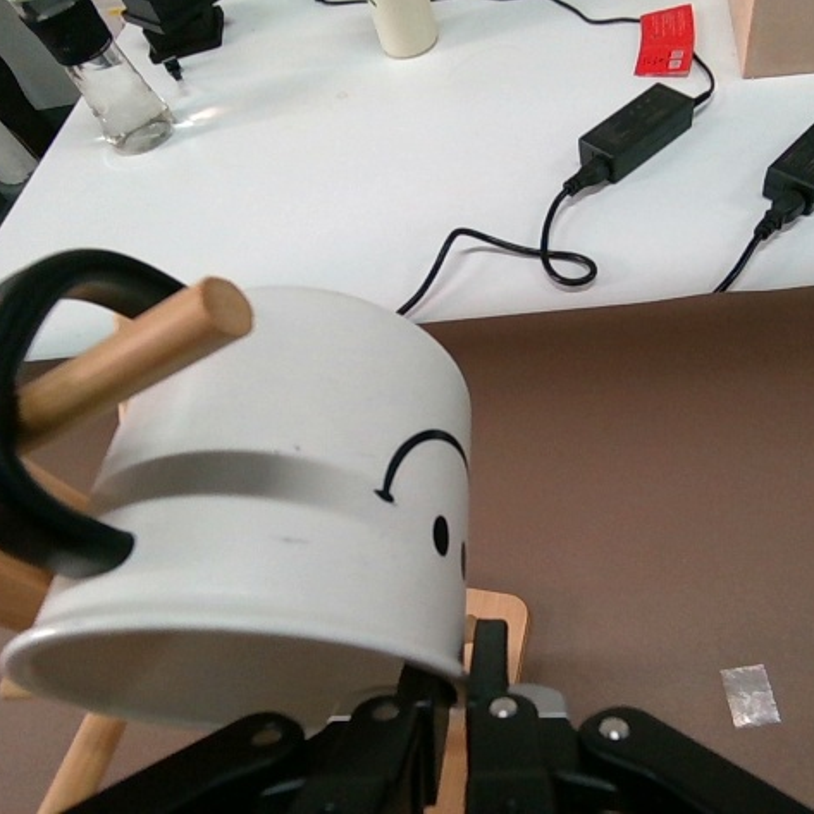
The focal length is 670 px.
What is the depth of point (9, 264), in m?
0.67
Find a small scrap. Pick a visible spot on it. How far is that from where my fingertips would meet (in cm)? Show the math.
Where the fingertips would meet: at (462, 660), depth ~ 16.4 cm
Small scrap: at (749, 694), depth ~ 35.7 cm
Forward = object depth - fingertip depth = 35.7 - 16.4 = 19.3 cm
Right of the fingertips ~ 14.3 cm
Down from the fingertips ~ 9.2 cm
Distance = sqrt(forward**2 + right**2 + down**2) = sqrt(19.3**2 + 14.3**2 + 9.2**2) = 25.7 cm
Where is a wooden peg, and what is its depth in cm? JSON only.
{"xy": [129, 357], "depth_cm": 9.9}
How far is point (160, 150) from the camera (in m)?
0.73
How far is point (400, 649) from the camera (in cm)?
12.1
